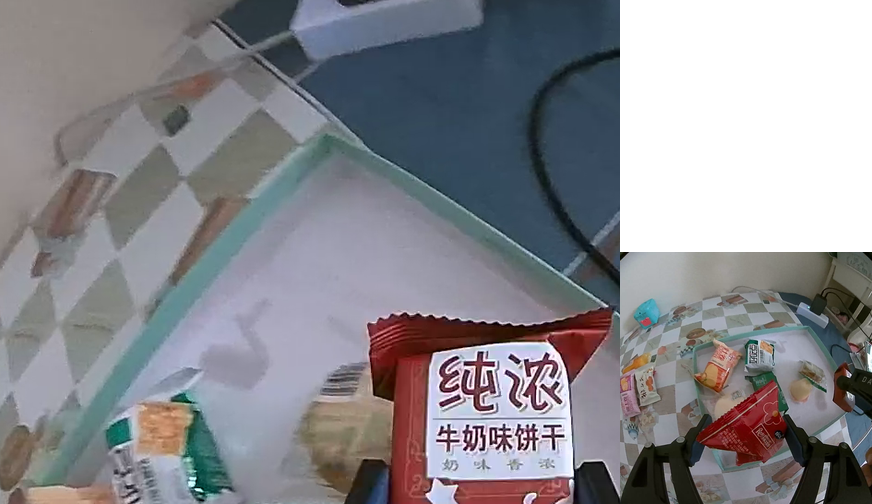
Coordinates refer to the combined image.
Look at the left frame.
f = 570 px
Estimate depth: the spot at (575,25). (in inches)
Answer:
10.6 in
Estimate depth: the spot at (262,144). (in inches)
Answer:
13.2 in
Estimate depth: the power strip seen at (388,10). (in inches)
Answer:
12.2 in
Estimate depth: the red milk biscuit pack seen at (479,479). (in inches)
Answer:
4.0 in
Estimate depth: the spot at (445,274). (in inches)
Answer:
9.0 in
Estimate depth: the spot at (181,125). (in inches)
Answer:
15.7 in
